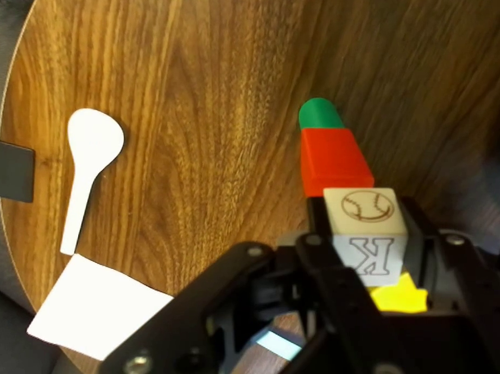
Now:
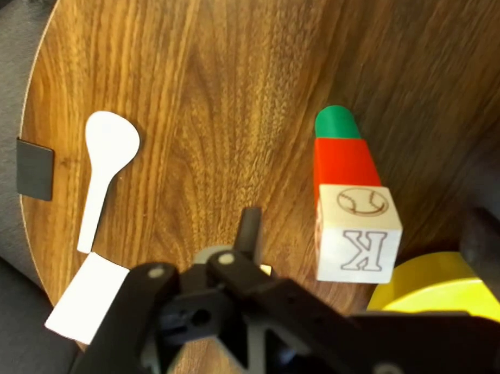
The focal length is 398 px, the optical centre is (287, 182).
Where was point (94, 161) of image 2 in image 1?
[76, 160]
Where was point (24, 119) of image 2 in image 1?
[2, 119]
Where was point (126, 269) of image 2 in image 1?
[111, 269]
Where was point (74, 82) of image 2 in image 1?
[54, 79]
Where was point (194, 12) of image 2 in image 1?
[177, 8]
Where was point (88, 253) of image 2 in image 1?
[71, 255]
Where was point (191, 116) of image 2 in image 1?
[176, 111]
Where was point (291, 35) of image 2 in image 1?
[273, 29]
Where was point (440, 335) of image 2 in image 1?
on the gripper
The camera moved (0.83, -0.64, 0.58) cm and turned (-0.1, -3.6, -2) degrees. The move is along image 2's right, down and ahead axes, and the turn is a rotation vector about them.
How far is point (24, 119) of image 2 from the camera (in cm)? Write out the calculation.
Same point in image 1: (2, 119)
Lens distortion: small
Without the rotation = (2, 119) rotated by (0.1, 3.6, 2) degrees = (40, 112)
Parallax in x = 40 − 24 = 16 px
Pixels from centre = 40 − 287 = -247 px
Depth = (focal length × move right − pixels from centre × move ahead) ÷ parallax = (398 × 0.83 − (-247) × 0.58) ÷ 16 = (330.34 − (-143.26)) ÷ 16 = 473.6 ÷ 16 = 29.6 cm
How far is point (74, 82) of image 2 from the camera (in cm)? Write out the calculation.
Same point in image 1: (54, 79)
Lens distortion: small
Without the rotation = (54, 79) rotated by (0.1, 3.6, 2) degrees = (90, 74)
Parallax in x = 90 − 74 = 16 px
Pixels from centre = 90 − 287 = -197 px
Depth = (focal length × move right − pixels from centre × move ahead) ÷ parallax = (398 × 0.83 − (-197) × 0.58) ÷ 16 = (330.34 − (-114.26)) ÷ 16 = 444.6 ÷ 16 = 27.8 cm
